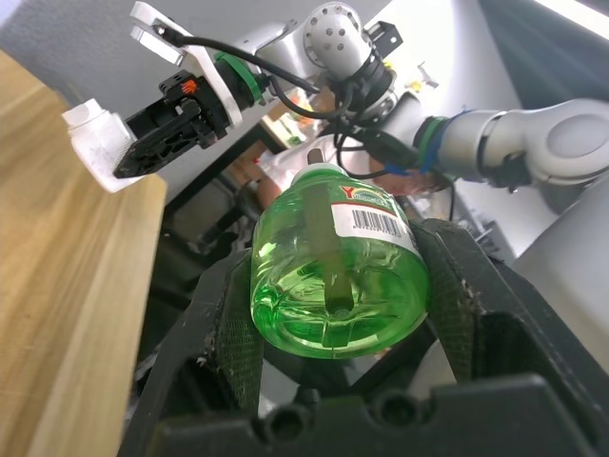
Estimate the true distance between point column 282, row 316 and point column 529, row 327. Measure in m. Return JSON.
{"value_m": 0.049}
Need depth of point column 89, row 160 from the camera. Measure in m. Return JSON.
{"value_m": 0.278}
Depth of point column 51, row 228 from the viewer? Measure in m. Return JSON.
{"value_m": 0.316}
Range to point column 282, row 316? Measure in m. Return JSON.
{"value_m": 0.086}
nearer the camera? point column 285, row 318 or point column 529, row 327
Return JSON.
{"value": "point column 529, row 327"}
